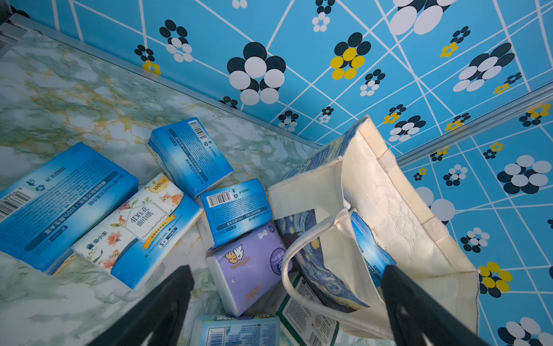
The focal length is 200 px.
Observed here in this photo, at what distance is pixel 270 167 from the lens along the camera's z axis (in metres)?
0.571

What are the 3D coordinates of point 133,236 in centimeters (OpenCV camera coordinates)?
(-19.5, 8.1, 28.3)

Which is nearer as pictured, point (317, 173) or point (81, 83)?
point (317, 173)

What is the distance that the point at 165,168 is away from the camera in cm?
38.2

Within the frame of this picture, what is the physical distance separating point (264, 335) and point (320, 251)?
16.4 cm

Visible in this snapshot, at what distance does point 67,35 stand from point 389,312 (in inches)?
25.51

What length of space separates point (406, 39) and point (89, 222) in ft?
2.230

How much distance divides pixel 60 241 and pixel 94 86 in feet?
0.944

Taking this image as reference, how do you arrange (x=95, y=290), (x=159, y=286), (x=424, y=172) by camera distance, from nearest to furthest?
(x=159, y=286) → (x=95, y=290) → (x=424, y=172)

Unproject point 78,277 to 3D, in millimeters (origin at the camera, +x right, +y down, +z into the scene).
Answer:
(-273, 134, 291)

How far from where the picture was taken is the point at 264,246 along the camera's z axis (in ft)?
1.314

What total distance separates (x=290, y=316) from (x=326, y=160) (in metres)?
0.282

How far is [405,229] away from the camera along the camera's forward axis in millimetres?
421

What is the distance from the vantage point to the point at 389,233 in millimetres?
432

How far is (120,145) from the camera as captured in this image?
0.376 meters

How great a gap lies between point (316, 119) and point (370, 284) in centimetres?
51.2

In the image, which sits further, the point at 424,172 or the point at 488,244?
the point at 424,172

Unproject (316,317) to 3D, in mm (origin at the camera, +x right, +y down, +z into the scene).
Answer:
(83, 272, 411)

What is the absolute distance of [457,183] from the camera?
2.362ft

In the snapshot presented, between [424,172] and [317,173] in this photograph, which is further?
[424,172]

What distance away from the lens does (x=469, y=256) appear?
655 millimetres

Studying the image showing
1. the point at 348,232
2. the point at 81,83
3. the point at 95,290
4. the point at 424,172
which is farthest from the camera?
the point at 424,172

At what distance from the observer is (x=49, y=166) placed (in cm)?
26.3
